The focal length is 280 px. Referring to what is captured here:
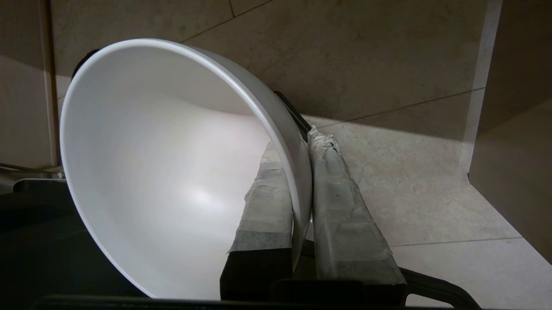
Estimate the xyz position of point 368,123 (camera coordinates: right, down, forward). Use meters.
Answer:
(0.220, -0.079, 0.677)

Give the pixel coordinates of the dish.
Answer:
[172,172]

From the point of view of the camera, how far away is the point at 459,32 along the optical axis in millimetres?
568

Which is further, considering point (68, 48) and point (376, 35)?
point (68, 48)

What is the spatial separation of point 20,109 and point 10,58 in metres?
0.168

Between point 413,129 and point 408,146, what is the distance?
4.1 cm

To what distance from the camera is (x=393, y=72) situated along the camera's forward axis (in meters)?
0.632

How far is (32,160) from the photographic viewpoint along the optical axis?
1029 mm

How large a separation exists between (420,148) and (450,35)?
0.808ft

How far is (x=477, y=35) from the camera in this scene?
55.6 centimetres

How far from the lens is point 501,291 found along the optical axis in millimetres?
644

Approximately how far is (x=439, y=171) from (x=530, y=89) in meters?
0.294

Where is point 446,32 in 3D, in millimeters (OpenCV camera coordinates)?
(354, -259, 576)

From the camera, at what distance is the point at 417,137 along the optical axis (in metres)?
0.643

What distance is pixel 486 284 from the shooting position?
0.653 meters

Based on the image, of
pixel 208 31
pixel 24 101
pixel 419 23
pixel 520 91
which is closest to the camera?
pixel 520 91

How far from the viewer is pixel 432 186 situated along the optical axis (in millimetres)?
653

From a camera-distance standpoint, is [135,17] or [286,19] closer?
[286,19]
